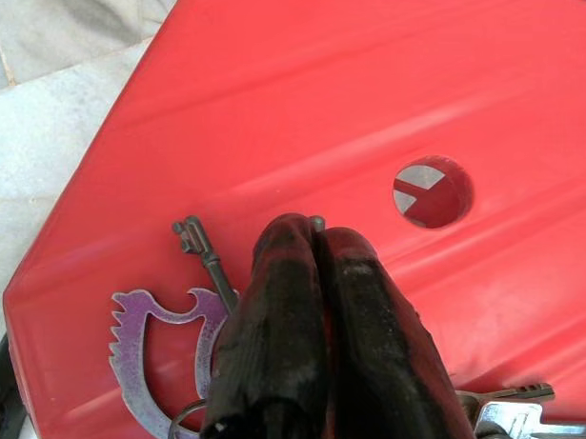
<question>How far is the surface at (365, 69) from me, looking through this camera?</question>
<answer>approx. 16.4 cm</answer>
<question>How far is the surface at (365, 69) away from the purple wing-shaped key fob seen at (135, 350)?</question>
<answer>approx. 14.0 cm</answer>
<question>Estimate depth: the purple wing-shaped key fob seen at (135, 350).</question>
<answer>approx. 12.3 cm</answer>
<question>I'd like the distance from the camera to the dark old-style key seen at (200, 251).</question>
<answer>approx. 13.3 cm</answer>
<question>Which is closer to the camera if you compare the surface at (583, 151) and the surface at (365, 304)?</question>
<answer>the surface at (365, 304)</answer>
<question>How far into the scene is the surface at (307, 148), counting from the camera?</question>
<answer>approx. 15.2 cm</answer>
